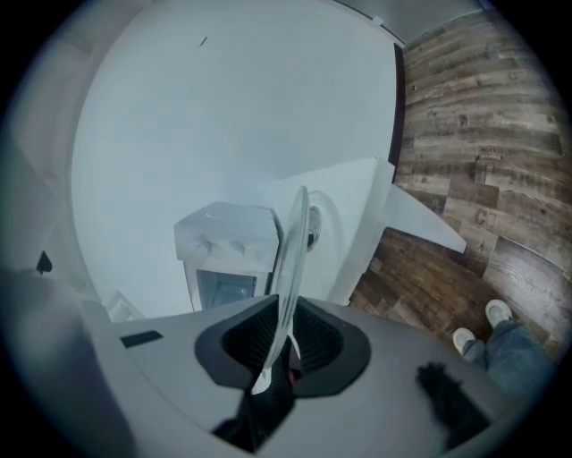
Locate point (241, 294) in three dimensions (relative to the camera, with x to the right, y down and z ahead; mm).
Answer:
(-230, 337, 631)

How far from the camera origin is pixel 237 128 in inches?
20.69

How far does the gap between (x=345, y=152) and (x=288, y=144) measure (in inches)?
12.77

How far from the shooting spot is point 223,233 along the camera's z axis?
0.278m

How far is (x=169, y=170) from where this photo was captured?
51.2 centimetres

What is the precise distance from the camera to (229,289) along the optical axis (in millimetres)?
631

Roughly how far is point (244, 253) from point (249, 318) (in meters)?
0.238

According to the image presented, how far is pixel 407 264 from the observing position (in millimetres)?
616

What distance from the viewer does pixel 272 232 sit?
13.51 inches

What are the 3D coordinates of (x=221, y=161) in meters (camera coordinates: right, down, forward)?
(-0.308, -0.315, 0.558)

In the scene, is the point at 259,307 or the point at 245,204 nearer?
the point at 259,307

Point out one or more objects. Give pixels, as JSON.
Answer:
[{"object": "plate", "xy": [292, 250]}]

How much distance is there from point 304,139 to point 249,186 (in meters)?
0.360

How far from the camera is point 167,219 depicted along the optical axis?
0.578m

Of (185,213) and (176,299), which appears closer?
(185,213)

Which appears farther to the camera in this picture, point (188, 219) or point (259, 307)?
point (188, 219)

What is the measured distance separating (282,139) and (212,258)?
0.598 m

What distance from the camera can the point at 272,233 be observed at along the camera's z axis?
33.9 centimetres
